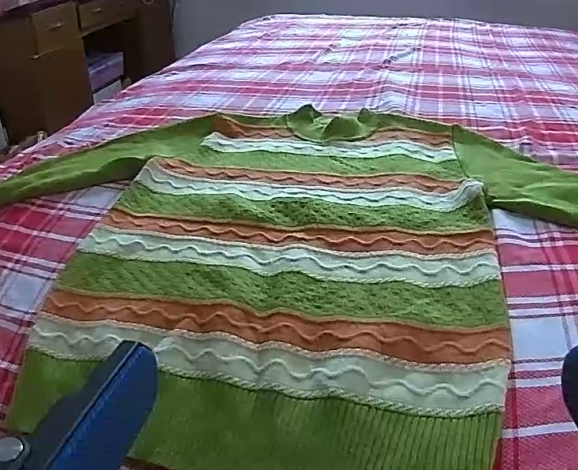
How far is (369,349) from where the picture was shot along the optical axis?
0.344 metres

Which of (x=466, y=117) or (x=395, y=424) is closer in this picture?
(x=395, y=424)

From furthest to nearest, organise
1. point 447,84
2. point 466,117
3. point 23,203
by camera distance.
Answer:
point 447,84 → point 466,117 → point 23,203

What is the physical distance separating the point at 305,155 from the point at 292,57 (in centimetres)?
56.1

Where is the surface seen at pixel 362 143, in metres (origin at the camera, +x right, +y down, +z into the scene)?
(0.098, -0.123, 0.639)

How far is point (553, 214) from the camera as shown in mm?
454

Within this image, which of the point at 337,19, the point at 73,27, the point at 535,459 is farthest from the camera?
the point at 73,27

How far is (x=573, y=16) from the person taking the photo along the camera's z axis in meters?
1.914

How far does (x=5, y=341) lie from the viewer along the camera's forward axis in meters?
0.411

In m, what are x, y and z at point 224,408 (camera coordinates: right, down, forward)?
(-0.049, 0.123, 0.330)

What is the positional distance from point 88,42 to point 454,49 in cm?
191.9

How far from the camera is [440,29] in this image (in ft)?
4.323

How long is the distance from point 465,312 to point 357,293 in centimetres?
8.9

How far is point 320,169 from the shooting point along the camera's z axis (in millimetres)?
585

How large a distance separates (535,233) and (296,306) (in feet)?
0.829

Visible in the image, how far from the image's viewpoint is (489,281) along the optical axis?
382 millimetres

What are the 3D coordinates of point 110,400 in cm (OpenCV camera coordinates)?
(-4.0, 3.6, 9.7)

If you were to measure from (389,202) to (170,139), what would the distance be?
0.356 meters

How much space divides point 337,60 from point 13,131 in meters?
1.592

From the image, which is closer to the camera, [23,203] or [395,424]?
[395,424]

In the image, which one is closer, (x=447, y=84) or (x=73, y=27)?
(x=447, y=84)

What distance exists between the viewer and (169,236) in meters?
0.483

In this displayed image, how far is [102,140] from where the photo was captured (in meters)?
0.709
